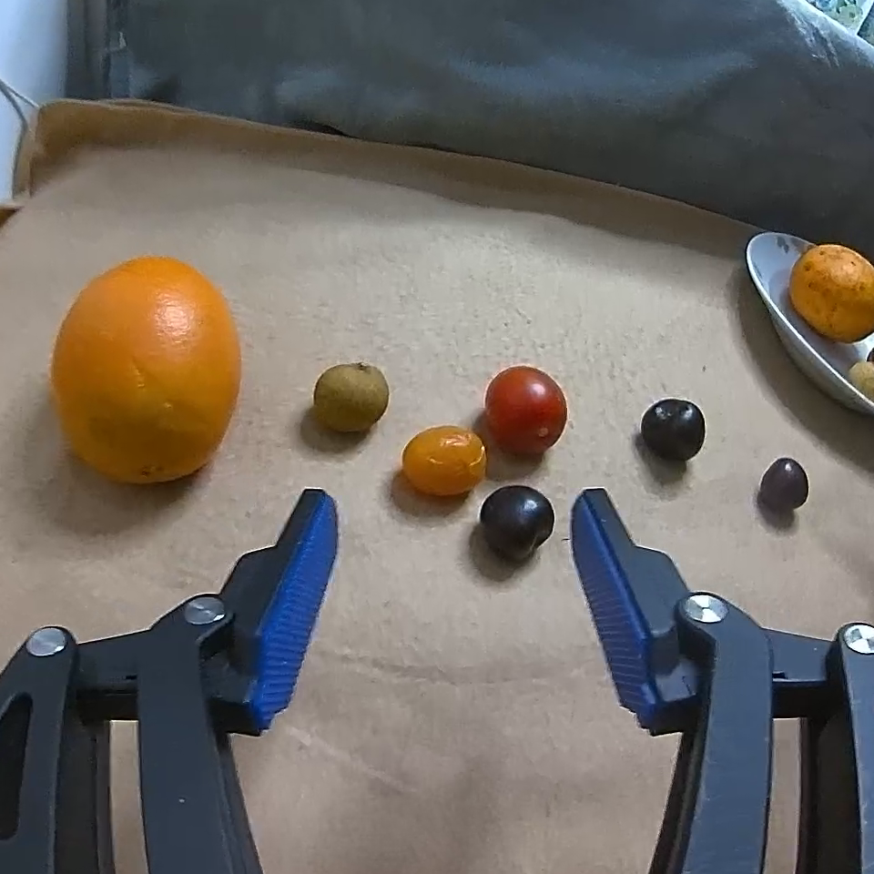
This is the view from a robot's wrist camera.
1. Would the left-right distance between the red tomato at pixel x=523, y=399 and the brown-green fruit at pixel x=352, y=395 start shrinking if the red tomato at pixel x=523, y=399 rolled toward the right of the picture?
no
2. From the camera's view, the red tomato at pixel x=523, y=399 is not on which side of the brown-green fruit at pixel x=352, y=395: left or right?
left
